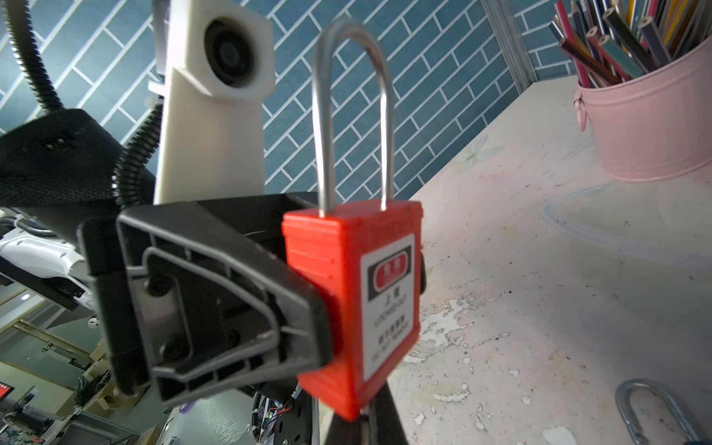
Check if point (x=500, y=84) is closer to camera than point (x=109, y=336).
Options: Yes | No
No
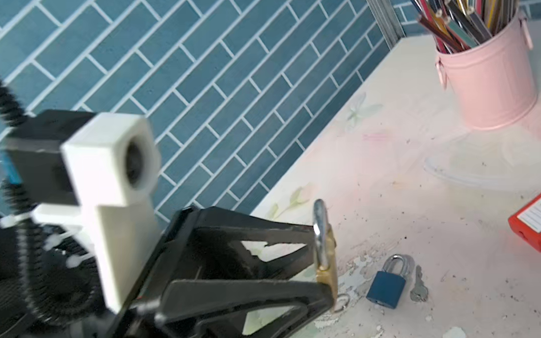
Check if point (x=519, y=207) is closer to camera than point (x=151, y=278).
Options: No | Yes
No
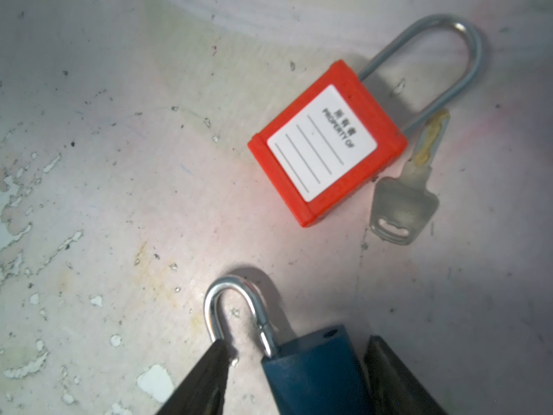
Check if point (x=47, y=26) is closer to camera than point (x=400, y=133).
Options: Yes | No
No
